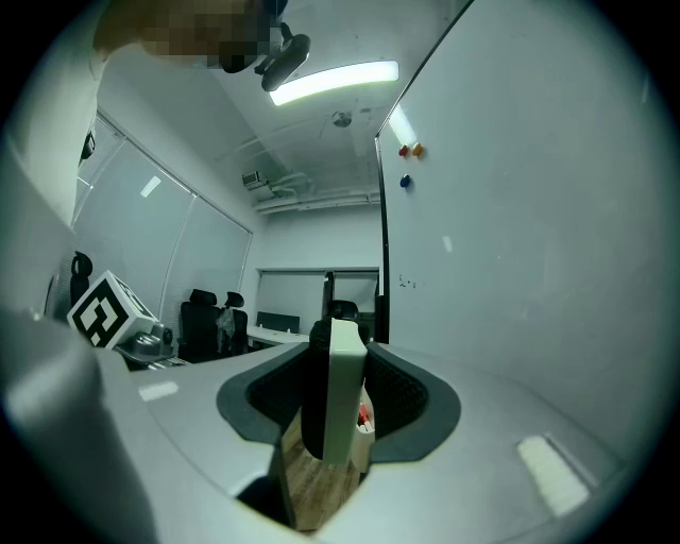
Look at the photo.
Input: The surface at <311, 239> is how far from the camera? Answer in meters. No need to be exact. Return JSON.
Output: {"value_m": 2.7}
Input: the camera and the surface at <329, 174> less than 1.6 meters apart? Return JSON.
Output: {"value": false}
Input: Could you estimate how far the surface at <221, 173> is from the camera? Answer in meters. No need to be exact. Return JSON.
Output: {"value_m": 1.9}
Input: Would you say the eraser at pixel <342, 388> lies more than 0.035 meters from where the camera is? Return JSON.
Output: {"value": true}
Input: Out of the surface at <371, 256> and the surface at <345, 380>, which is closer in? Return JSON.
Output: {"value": "surface at <345, 380>"}
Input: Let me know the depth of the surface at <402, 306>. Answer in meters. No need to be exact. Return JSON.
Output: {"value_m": 0.3}
